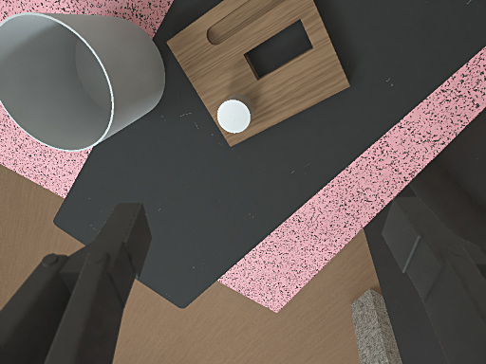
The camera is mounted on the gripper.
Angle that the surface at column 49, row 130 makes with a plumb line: 0 deg
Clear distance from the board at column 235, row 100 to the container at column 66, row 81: 1.9 cm
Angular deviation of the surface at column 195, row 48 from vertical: 90 deg
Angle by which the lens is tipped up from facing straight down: 29 deg
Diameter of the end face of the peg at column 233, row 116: 3.5 cm
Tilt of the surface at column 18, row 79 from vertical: 0 deg
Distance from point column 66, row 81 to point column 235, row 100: 20.4 cm
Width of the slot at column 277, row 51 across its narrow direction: 3.0 cm
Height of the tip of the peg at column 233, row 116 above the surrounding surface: 2.7 cm
